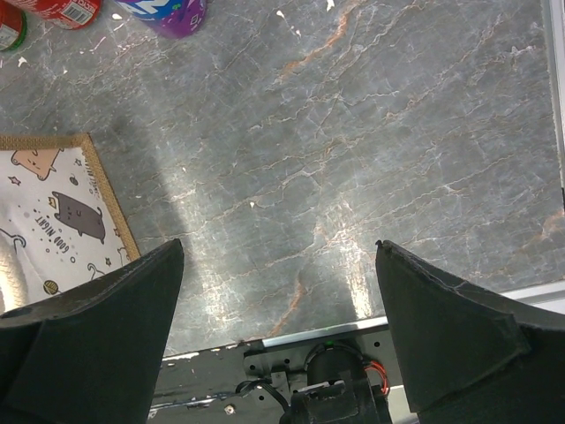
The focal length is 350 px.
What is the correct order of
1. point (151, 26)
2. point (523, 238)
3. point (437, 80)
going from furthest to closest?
point (523, 238) > point (437, 80) > point (151, 26)

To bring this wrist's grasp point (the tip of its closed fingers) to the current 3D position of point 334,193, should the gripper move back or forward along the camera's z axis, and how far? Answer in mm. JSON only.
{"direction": "forward", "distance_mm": 205}

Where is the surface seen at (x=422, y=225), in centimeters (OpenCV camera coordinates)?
(14.4, 1.3, 35.4)

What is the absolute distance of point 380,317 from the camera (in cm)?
37.6

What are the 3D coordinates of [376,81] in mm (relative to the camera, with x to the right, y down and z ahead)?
(91, -127, 331)

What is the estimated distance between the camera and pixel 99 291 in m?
0.09

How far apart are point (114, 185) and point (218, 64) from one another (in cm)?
16.7

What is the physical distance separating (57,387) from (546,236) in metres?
0.42

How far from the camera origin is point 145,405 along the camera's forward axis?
0.11 m

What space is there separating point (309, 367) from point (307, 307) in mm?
63

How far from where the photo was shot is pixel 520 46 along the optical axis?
0.32m

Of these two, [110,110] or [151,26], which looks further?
[110,110]

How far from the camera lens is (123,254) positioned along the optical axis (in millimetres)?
354

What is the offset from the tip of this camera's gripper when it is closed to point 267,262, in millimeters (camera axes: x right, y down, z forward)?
(-14, 37, 223)

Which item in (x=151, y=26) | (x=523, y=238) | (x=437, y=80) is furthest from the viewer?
(x=523, y=238)

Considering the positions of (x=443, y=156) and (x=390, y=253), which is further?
(x=443, y=156)

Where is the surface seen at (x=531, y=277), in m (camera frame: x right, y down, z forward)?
(0.260, 0.068, 0.357)

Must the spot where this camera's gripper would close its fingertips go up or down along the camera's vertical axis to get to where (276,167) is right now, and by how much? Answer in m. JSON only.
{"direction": "up", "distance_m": 0.064}

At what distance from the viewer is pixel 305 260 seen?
1.211 ft

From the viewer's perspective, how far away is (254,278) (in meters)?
0.38

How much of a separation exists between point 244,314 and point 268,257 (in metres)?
0.07

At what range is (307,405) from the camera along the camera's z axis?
10.61 inches

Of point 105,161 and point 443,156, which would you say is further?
point 105,161

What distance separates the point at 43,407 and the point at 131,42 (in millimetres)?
355

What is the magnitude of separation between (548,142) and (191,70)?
1.171ft

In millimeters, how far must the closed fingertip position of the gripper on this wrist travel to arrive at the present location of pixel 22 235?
203

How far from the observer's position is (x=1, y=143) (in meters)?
0.26
